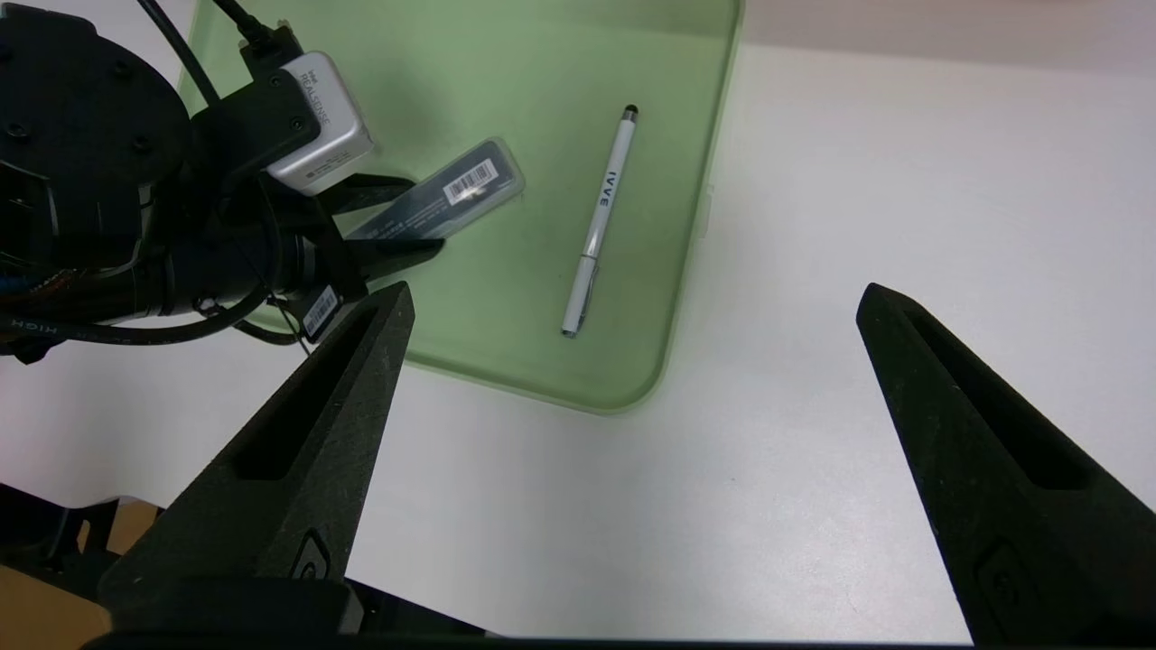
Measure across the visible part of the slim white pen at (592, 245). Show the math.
Physical size ~ 13.9 cm
Opposite edges: (569, 336), (630, 104)
Size in the image = sqrt((630 - 569)**2 + (336 - 104)**2) = 240 px
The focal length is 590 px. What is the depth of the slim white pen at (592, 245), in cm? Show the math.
Depth = focal length * physical size / size in the image = 590 * 13.9 / 240 = 34.2 cm
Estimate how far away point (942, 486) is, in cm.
8.3
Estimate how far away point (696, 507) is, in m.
0.322
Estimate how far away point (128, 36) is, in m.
0.449
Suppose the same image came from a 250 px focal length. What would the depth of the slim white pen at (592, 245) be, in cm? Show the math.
Depth = focal length * physical size / size in the image = 250 * 13.9 / 240 = 14.5 cm
